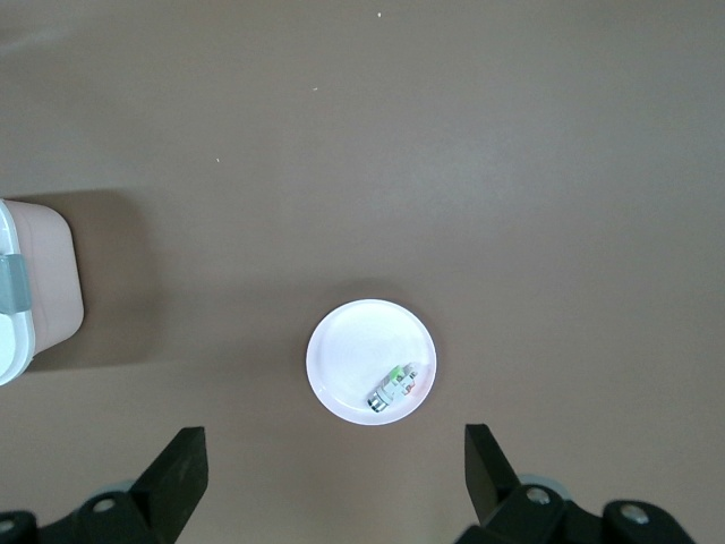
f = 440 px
The point at (x=57, y=383) has a depth from the camera of 25.8 in.
In camera coordinates, the pink plate @ (x=372, y=374) has a depth of 25.1 in.
In this image, the depth of the point at (x=610, y=478) is roughly 25.6 in.
